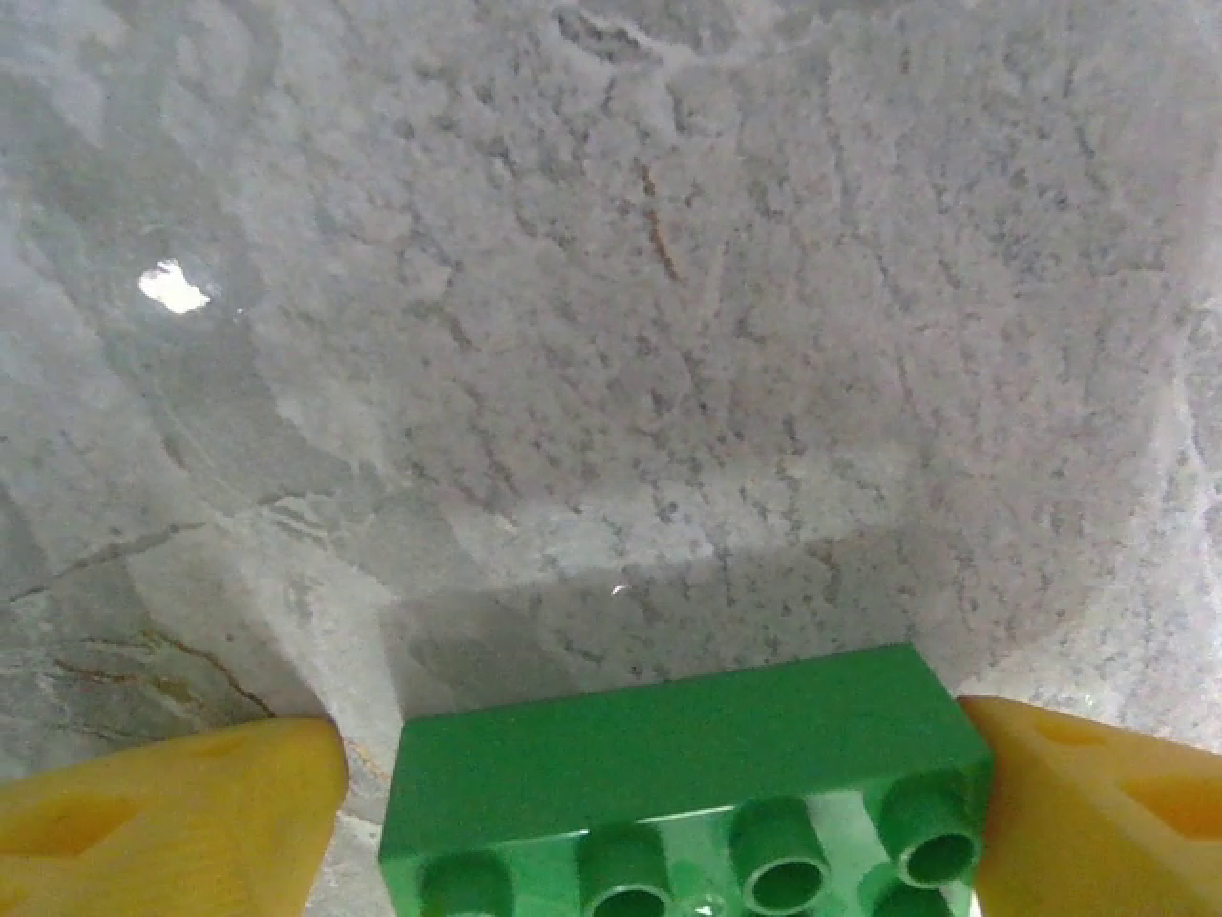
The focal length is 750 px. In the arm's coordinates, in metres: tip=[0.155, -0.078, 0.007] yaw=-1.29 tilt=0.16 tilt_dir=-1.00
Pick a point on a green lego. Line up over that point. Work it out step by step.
Green lego: at (816, 788)
Spot straight below the gripper: (630, 741)
Offset right in the picture ~ 0.016 m
Offset up in the picture ~ 0.009 m, after correcting for the viewing angle (in raw pixels, the point is below the landing spot)
Picture right, in the arm's axes = (cos(yaw), sin(yaw)) = (cos(-1.29), sin(-1.29)) = (0.277, -0.961)
Picture up, in the arm's axes = (-sin(yaw), cos(yaw)) = (0.961, 0.277)
Move = offset right * picture right + offset up * picture up = 0.016 * (0.277, -0.961) + 0.009 * (0.961, 0.277) = (0.013, -0.013) m
Target = tip + move = (0.155, -0.078) + (0.013, -0.013) = (0.168, -0.091) m
Length of the move = sqrt(0.013**2 + (-0.013)**2) = 0.018 m
Lined up to begin with (within 0.02 m)? 0.018 < 0.02, so yes
